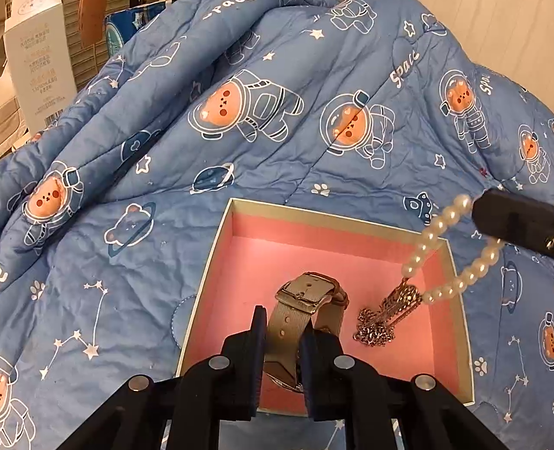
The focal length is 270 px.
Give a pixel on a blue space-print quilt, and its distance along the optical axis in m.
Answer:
[241, 126], 0.252 m

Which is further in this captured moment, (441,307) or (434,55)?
(434,55)

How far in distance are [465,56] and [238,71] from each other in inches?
13.88

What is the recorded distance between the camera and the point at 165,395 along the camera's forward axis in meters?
0.064

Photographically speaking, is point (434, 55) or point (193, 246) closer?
point (193, 246)

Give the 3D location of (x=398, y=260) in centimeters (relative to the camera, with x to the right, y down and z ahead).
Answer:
(12.1, 3.4, 24.1)

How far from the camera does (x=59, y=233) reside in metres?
0.205

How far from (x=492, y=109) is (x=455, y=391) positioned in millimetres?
430

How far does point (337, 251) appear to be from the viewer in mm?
242

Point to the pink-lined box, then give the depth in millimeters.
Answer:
(215, 255), 183 millimeters

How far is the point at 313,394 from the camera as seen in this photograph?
0.067 meters

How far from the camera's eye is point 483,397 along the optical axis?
155mm

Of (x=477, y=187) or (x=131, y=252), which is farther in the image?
(x=477, y=187)

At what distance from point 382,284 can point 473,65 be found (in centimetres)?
47.5

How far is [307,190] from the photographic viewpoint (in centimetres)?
29.5

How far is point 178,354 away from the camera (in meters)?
0.170

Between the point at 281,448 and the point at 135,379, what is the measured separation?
5.20 inches

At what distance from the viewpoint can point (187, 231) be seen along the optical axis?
24.0 cm

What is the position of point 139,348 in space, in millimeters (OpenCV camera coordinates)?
(-104, 91, 164)
